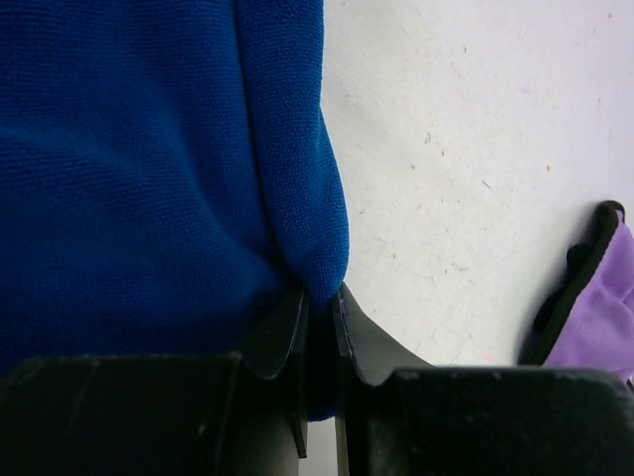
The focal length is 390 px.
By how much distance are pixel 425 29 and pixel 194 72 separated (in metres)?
0.143

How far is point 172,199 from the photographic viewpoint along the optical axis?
0.116m

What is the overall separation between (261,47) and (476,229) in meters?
0.178

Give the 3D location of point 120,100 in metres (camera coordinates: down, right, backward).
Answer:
(-0.042, -0.060, -0.113)

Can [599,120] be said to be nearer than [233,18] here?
No

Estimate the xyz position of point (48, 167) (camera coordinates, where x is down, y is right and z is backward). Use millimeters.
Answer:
(-20, -72, -100)

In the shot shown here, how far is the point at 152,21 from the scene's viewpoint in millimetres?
114

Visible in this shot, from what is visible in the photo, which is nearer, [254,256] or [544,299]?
[254,256]

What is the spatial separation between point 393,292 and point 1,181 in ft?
0.539

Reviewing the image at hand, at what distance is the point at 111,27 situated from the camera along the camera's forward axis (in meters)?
0.110

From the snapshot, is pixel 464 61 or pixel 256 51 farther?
pixel 464 61

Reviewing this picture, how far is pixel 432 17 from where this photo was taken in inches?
8.29

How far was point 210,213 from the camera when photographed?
0.127 meters

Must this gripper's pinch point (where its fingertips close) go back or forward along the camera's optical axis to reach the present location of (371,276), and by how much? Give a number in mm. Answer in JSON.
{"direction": "forward", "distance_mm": 45}

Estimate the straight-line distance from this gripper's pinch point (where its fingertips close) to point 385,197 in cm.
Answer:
7.0

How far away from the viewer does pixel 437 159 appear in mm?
219

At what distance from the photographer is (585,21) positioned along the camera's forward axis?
33.0 centimetres

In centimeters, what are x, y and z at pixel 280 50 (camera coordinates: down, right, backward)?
(-6.2, -1.4, -12.5)

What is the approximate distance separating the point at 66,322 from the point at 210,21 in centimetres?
9.8

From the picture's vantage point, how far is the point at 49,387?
0.032 meters

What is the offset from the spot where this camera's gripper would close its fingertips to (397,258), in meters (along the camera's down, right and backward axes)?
(-0.011, 0.039, -0.055)

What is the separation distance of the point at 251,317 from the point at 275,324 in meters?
0.036

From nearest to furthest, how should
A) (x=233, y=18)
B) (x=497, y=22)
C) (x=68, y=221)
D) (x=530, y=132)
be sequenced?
1. (x=68, y=221)
2. (x=233, y=18)
3. (x=497, y=22)
4. (x=530, y=132)

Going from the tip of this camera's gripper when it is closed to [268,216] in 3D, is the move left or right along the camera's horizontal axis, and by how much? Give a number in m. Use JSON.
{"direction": "left", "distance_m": 0.018}

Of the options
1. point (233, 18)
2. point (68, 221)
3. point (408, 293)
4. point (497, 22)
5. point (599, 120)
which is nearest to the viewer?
point (68, 221)

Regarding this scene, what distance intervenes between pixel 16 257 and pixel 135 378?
94 mm

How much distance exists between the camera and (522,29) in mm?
268
